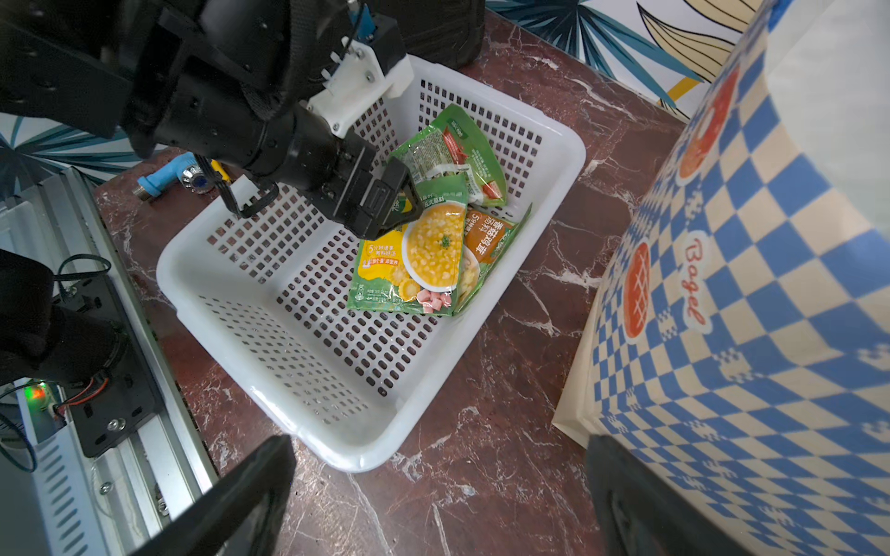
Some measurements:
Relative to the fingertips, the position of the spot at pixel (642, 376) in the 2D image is higher.
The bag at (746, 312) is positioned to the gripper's right.
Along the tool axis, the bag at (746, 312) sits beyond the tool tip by 2.4 centimetres.
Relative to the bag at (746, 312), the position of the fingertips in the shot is lower.
